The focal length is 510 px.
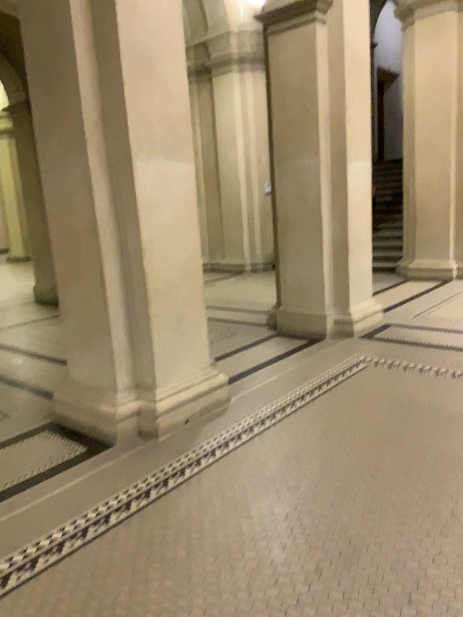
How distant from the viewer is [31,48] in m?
3.17

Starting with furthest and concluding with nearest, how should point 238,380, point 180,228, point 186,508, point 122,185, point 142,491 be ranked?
1. point 238,380
2. point 180,228
3. point 122,185
4. point 142,491
5. point 186,508

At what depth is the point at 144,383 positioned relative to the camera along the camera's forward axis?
3.38 metres

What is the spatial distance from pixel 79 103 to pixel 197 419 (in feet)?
7.01

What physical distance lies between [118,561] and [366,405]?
2081 mm

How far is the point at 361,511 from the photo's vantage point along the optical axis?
2383 mm

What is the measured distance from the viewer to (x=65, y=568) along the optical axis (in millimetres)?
2133

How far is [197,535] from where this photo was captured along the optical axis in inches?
90.2

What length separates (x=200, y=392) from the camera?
359 cm

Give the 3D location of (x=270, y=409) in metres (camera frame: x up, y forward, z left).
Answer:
(-0.77, 3.62, -0.28)

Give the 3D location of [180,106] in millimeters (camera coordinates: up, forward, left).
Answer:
(1243, 3246, 315)

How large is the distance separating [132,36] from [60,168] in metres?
0.91

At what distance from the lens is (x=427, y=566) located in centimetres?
200

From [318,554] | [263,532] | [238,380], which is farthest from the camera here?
[238,380]

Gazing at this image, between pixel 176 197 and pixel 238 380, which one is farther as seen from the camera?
pixel 238 380

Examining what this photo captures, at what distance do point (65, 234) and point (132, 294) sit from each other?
1.90 feet

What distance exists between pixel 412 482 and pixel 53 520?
70.4 inches

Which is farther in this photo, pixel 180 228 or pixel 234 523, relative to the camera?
pixel 180 228

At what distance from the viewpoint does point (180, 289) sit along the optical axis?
3.46 m

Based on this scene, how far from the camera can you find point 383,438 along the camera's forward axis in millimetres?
3084

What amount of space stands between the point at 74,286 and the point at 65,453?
1048 mm

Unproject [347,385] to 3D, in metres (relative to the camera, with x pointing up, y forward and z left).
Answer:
(-0.66, 4.01, -0.92)

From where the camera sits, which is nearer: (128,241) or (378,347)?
(128,241)
